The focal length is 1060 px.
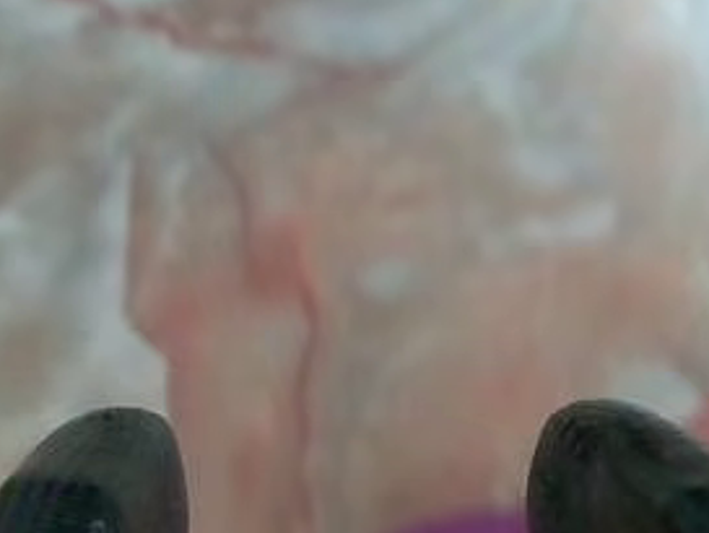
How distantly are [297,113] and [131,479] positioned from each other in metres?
0.23

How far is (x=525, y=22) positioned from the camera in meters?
0.30

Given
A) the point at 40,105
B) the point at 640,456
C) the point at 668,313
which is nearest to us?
the point at 640,456

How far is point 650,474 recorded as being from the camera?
8.4cm

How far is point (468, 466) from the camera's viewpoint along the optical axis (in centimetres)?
23.0

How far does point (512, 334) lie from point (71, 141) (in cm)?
15.5

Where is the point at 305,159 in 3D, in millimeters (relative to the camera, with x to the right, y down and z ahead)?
(-14, -29, 294)

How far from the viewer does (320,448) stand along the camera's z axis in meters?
0.24

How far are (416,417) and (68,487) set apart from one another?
0.17m

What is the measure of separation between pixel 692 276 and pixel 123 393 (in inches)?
5.47

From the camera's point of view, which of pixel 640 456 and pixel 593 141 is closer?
pixel 640 456

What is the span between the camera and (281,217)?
0.28m

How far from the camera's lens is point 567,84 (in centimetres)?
28.3

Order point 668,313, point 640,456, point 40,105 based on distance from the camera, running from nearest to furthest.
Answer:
point 640,456 → point 668,313 → point 40,105

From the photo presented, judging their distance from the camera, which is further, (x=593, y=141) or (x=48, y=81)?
(x=48, y=81)

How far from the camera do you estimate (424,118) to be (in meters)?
0.29

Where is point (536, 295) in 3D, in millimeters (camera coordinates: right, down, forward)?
(42, 7, 251)

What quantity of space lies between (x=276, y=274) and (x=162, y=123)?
7.2 centimetres

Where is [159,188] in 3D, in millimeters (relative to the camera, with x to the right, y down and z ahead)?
(-56, -22, 303)

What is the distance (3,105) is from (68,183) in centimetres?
5.0

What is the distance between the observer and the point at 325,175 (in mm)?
289

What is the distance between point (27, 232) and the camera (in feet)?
1.01
